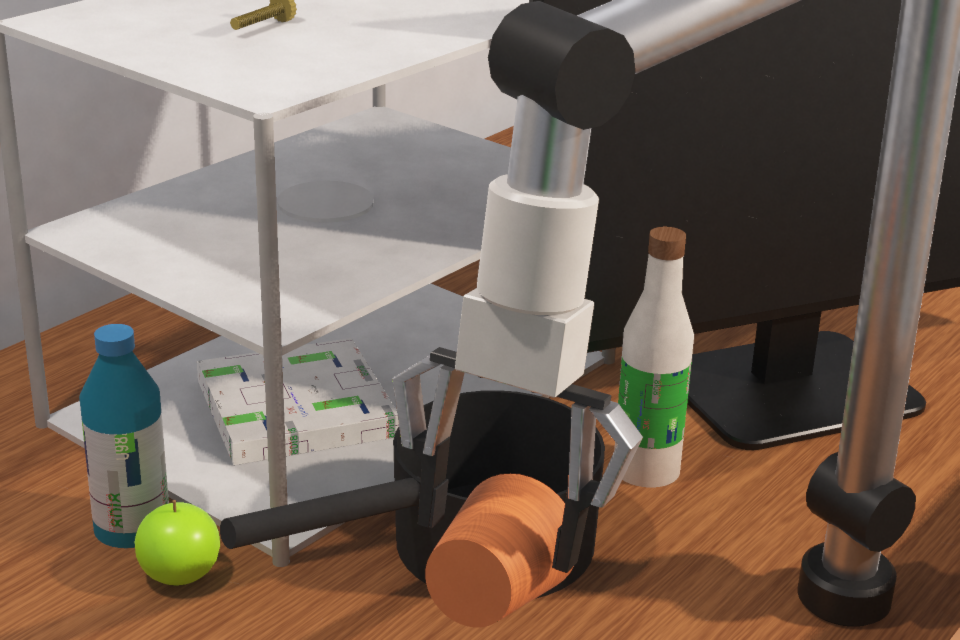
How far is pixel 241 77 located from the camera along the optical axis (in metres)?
1.140

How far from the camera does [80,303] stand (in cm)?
168.7

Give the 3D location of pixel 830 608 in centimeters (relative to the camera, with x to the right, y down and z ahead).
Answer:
(27.0, 22.2, 118.5)

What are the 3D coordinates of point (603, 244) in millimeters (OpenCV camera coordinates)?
(108, -66, 1344)

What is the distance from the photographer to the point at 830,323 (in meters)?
1.644

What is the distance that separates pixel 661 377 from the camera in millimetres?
1304

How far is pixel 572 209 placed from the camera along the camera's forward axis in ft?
2.774

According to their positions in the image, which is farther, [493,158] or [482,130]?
[482,130]

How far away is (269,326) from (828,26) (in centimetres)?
56.0

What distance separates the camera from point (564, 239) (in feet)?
2.790

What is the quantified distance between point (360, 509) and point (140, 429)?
0.198m

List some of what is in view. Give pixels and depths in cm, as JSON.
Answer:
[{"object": "bottle", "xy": [658, 364], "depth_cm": 129.8}, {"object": "box", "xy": [314, 400], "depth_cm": 141.4}]

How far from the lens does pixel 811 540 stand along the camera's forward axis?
129.1cm

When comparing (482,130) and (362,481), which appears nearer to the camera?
(362,481)

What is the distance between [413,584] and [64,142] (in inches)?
26.17

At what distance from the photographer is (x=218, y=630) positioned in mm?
1167

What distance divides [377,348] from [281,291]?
1.042ft
